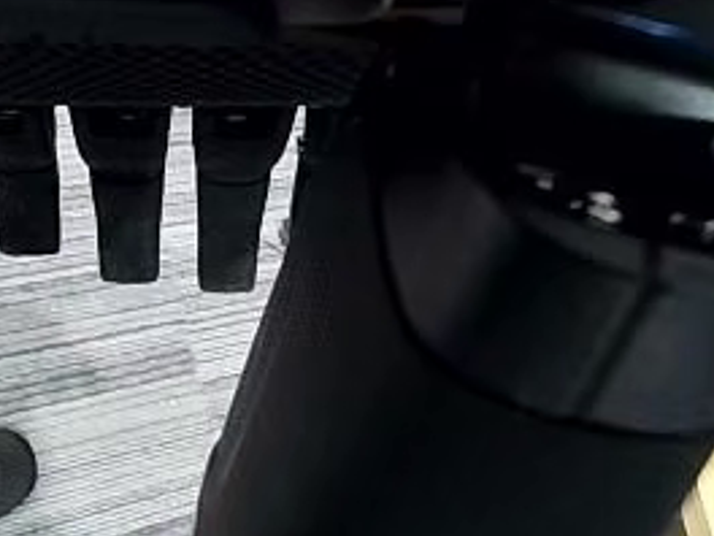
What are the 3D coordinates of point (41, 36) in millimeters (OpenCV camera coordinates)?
(-24, -17, 58)

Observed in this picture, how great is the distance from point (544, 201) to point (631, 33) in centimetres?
1.6

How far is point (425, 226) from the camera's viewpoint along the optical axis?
0.054m

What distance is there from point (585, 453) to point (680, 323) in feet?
0.033

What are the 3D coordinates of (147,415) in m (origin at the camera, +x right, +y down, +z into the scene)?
(-0.144, 0.102, 0.552)

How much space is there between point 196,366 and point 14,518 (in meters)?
0.157

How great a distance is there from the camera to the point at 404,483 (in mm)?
59

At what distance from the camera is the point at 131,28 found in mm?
58

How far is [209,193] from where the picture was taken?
0.143 meters

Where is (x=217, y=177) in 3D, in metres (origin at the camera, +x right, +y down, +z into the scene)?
(-0.024, -0.015, 0.138)

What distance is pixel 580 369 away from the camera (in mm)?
53

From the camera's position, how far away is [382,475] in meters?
0.059

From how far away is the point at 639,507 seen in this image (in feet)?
0.200

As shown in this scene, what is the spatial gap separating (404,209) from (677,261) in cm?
1.6

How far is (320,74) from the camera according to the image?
0.073 metres

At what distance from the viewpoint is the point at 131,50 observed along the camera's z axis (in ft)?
0.243
